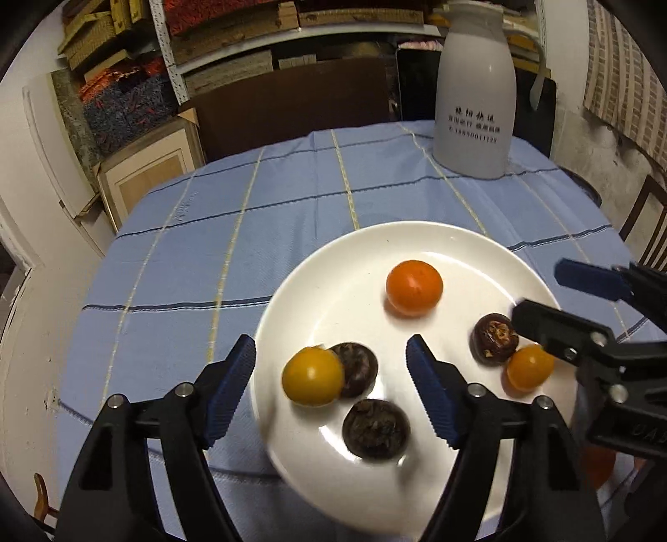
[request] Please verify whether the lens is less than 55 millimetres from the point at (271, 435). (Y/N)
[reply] N.
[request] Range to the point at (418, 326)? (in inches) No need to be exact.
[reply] It's 8 inches away.
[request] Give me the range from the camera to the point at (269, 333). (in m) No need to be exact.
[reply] 0.18 metres from the camera.
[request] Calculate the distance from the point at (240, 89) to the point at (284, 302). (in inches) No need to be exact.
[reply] Straight line: 41 inches.
